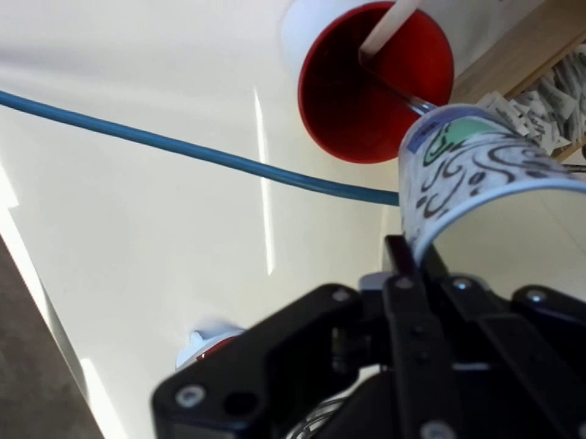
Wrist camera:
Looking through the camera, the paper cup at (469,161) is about 15.3 cm away.
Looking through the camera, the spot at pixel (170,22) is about 31.6 cm away.
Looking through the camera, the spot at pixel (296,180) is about 26.9 cm away.
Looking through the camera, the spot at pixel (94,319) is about 45.8 cm away.
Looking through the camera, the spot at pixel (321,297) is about 11.8 cm away.
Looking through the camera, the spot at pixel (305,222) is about 42.8 cm away.
